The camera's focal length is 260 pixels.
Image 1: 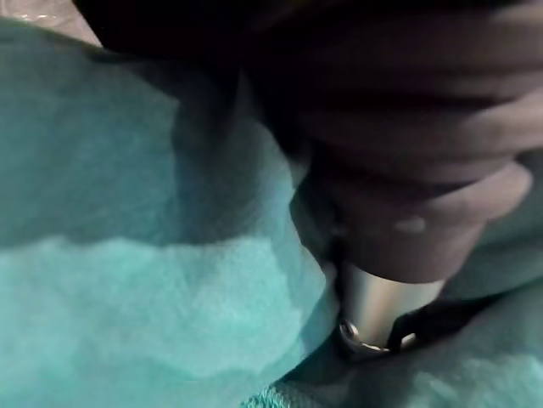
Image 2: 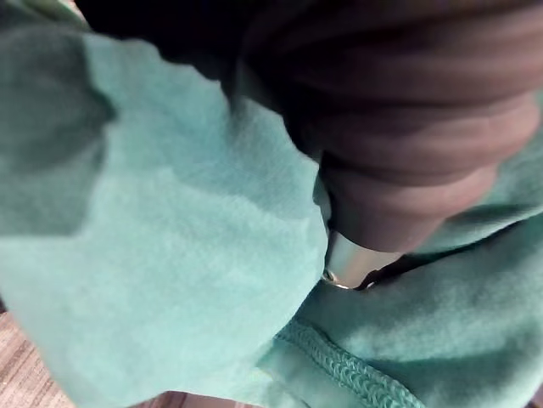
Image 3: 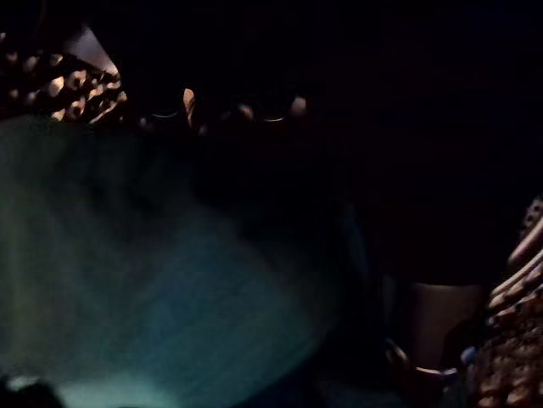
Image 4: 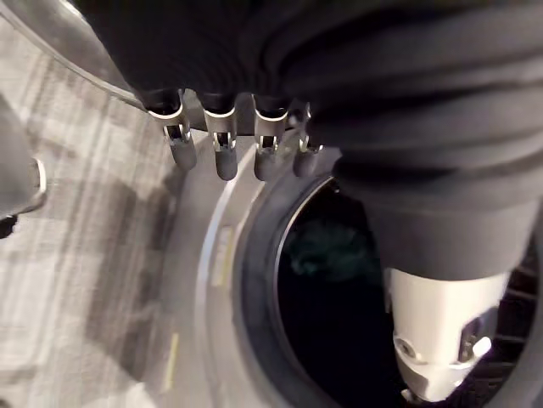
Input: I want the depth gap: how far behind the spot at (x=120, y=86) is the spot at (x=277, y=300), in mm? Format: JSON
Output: {"result_mm": 130}
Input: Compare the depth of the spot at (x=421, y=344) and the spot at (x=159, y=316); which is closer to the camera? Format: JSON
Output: {"result": "spot at (x=421, y=344)"}
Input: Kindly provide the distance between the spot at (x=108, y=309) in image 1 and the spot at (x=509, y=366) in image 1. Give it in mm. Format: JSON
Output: {"result_mm": 130}
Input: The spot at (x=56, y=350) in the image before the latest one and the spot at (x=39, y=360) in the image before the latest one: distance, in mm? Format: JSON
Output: {"result_mm": 6}
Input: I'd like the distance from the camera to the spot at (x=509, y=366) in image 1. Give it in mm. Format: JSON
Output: {"result_mm": 69}
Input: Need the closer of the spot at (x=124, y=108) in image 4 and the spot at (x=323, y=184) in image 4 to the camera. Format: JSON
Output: {"result": "spot at (x=323, y=184) in image 4"}
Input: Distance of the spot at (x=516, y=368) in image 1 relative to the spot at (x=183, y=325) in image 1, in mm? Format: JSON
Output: {"result_mm": 88}
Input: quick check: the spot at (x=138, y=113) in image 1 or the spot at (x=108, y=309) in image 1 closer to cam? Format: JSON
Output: {"result": "spot at (x=138, y=113) in image 1"}
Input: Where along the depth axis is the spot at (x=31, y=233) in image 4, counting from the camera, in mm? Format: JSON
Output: {"result_mm": 438}
